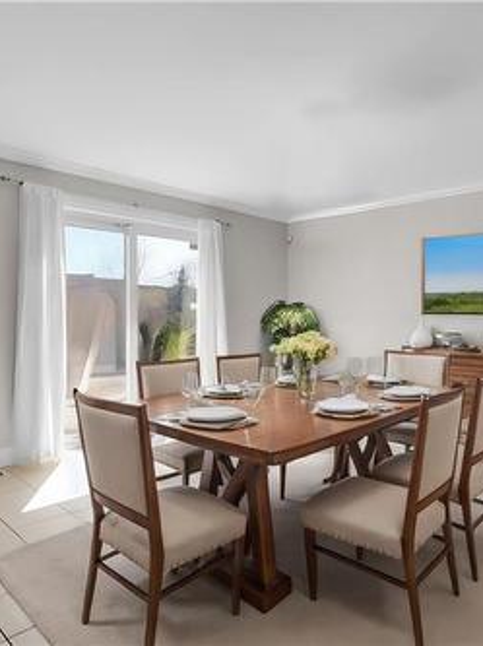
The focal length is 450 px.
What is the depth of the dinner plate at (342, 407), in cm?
221.9
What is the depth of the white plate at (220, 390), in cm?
277.5
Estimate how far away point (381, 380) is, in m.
3.081
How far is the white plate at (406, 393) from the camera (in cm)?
257.8
